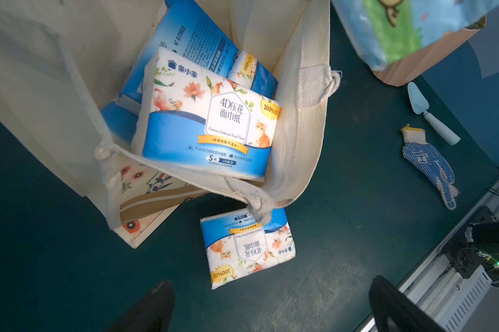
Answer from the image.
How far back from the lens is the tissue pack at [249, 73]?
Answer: 25.5 cm.
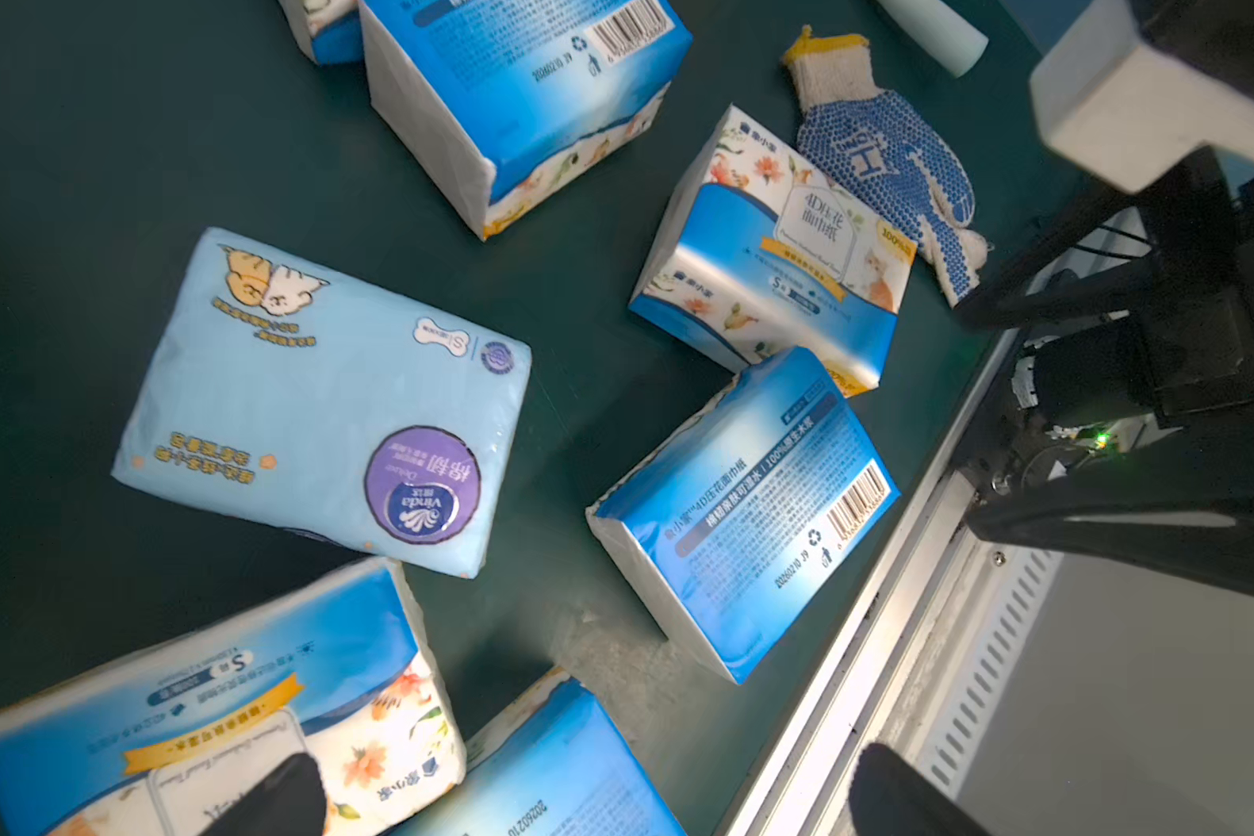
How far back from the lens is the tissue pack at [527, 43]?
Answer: 24.1 cm.
